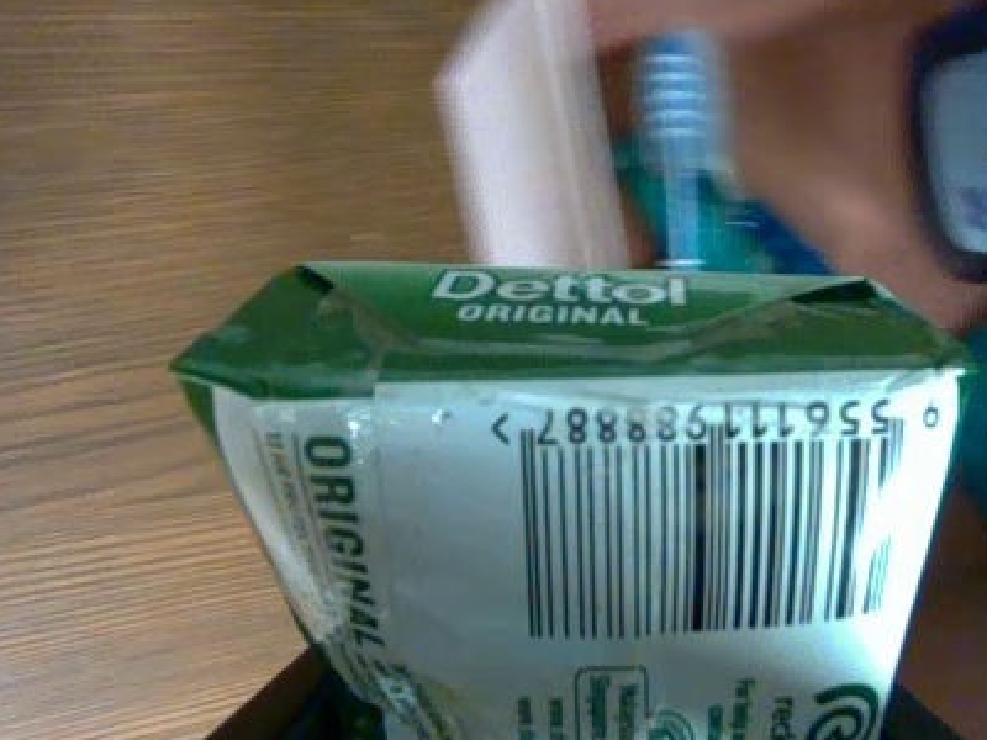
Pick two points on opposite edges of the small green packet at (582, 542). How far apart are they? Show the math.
True size ≈ 5.3 cm
Edge pixels: (263, 540), (927, 546)
Apparent size = √((927 − 263)² + (546 − 540)²) = 664 px
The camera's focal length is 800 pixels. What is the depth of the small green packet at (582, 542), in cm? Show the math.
Distance from the camera = focal length × true size / apparent size = 800 × 5.3 / 664 = 6.4 cm
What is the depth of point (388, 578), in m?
0.06
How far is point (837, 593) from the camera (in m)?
0.06
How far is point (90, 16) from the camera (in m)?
0.18
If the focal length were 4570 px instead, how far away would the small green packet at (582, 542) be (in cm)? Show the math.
Distance from the camera = focal length × true size / apparent size = 4570 × 5.3 / 664 = 36.5 cm
